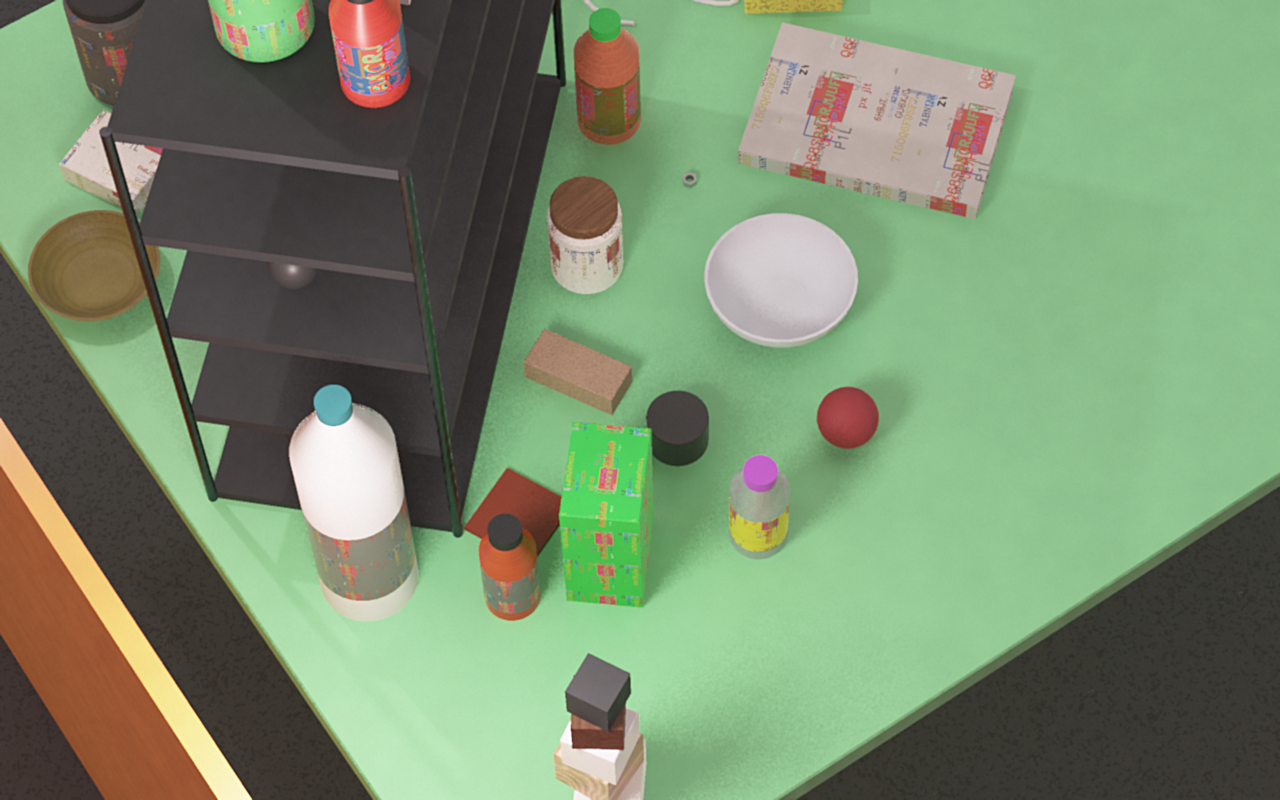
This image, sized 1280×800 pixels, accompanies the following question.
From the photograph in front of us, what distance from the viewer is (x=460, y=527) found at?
8.727ft

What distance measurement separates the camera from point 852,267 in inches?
108.77

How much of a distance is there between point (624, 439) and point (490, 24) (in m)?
0.387

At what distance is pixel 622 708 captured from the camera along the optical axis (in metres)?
2.373

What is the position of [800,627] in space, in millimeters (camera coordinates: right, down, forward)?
(142, 201, 2623)

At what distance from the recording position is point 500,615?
2.626 m

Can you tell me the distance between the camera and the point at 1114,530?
8.749 ft

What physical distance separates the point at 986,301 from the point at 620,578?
469mm

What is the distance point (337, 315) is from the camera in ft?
8.047

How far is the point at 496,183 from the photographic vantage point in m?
2.686

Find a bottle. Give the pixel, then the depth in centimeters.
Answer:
(607, 80), 280.0 centimeters

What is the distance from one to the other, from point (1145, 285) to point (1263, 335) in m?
0.119

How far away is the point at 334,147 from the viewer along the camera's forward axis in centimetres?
219.8

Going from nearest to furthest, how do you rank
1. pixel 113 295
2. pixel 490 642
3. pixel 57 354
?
pixel 490 642 → pixel 113 295 → pixel 57 354

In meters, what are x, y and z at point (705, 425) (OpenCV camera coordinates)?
(0.059, 0.023, 2.681)

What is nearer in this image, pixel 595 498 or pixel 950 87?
pixel 595 498

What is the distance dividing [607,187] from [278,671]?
3.353 feet

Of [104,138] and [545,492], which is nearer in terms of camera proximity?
[104,138]
